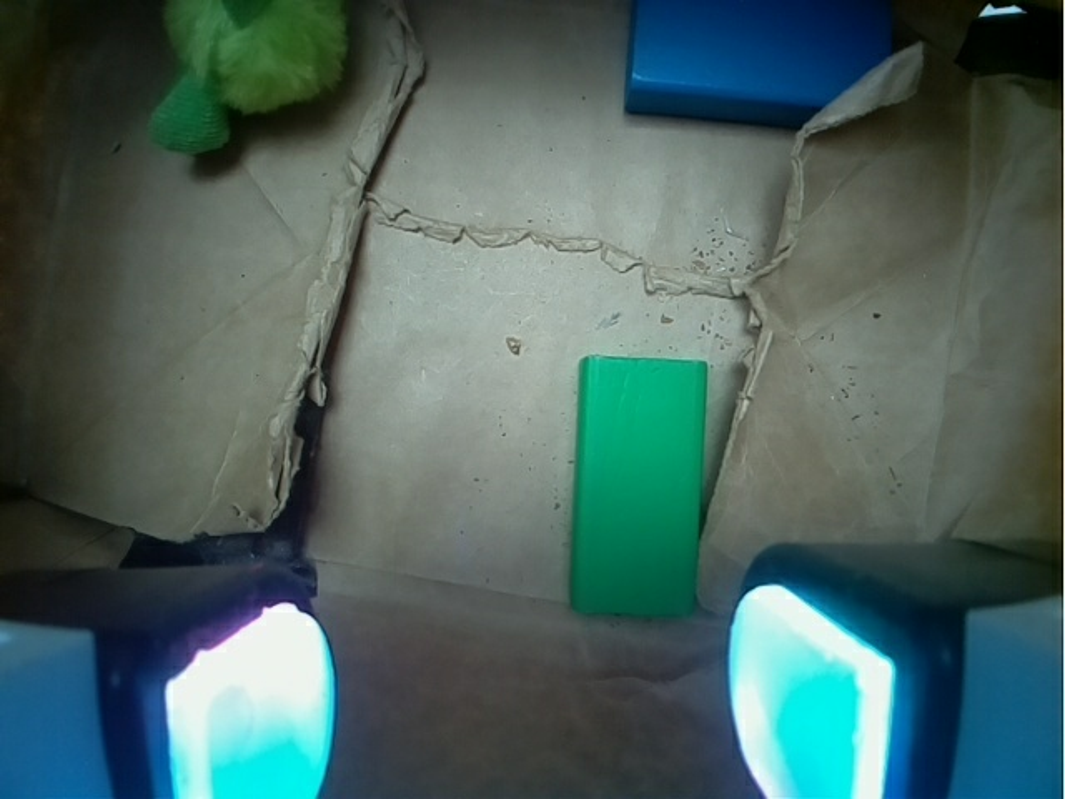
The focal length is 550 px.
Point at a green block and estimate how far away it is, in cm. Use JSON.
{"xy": [641, 411], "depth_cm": 12.6}
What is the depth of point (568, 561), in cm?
13.3
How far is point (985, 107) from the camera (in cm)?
12.0
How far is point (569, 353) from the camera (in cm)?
13.6
